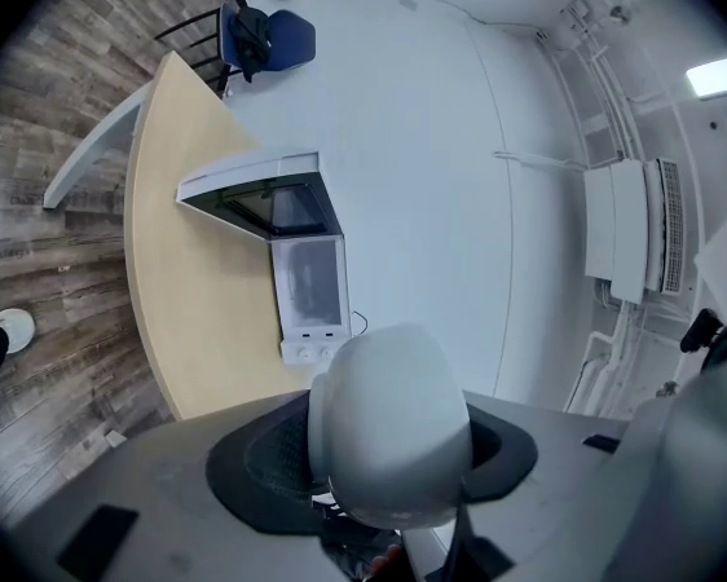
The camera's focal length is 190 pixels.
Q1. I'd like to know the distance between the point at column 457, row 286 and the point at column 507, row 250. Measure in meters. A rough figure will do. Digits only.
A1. 0.46

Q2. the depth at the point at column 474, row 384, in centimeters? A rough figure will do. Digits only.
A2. 131

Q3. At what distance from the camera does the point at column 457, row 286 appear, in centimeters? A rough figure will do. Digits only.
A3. 114

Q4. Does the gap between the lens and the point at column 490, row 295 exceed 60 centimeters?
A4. yes

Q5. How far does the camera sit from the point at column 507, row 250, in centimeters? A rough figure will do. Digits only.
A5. 112

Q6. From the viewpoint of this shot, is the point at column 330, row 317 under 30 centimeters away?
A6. no

